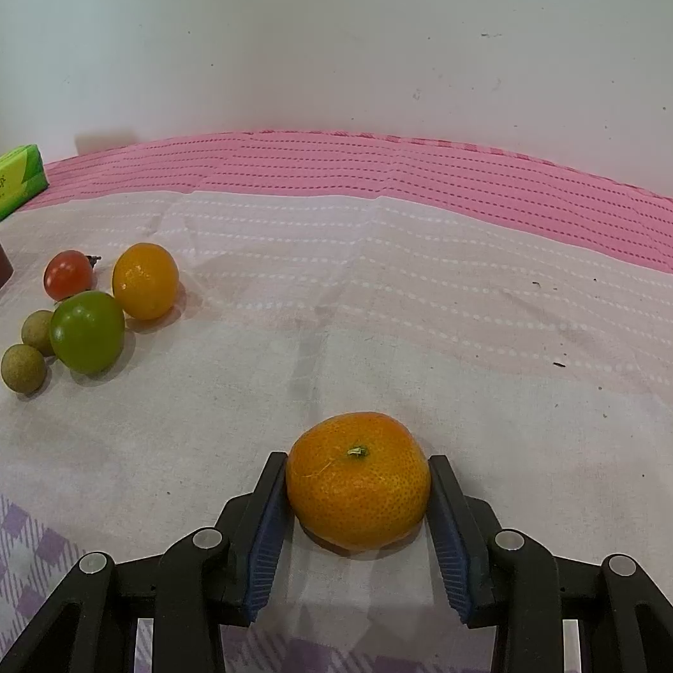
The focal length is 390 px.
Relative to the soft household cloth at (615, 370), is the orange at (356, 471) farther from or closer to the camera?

Closer.

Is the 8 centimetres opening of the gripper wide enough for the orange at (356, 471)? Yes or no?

Yes.

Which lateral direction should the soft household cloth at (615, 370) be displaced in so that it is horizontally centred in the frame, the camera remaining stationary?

Left.

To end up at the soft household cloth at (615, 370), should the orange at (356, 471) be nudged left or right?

Right.

